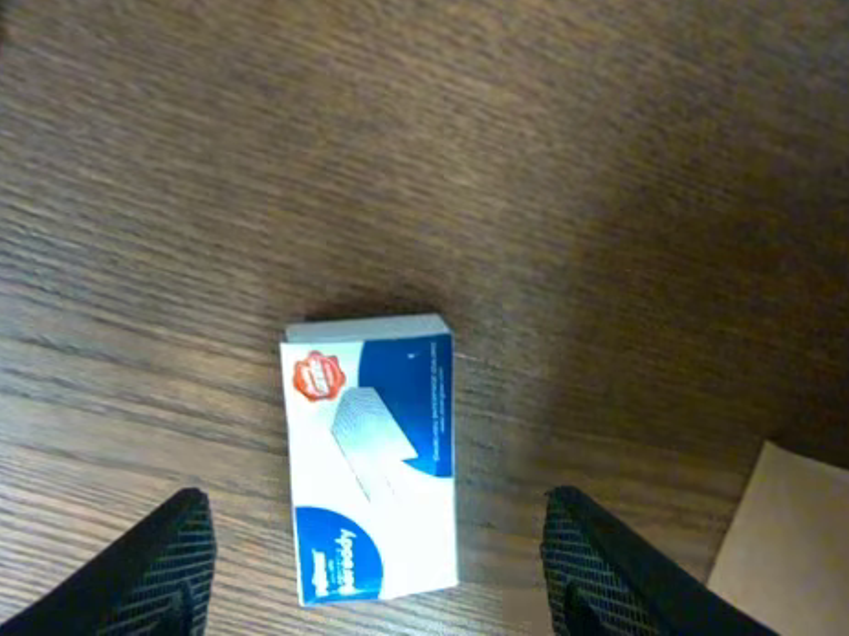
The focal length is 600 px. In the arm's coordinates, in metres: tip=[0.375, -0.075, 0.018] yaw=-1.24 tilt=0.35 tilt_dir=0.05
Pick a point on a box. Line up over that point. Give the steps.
Box: pixel (367, 367)
Spot straight below the gripper: (372, 482)
Offset right in the image ≈ -0.002 m
Offset up in the image ≈ 0.022 m
Image right, in the arm's axes = (cos(yaw), sin(yaw)) = (cos(-1.24), sin(-1.24)) = (0.325, -0.946)
Image up, in the arm's axes = (-sin(yaw), cos(yaw)) = (0.946, 0.325)
Move = offset right × image right + offset up × image up = -0.002 × (0.325, -0.946) + 0.022 × (0.946, 0.325) = (0.020, 0.009) m
Target = tip + move = (0.375, -0.075) + (0.020, 0.009) = (0.395, -0.066) m
Length of the move = √(0.020² + 0.009²) = 0.022 m
Lined up to begin with (within 0.02 m)? 0.022 ≥ 0.02, so no
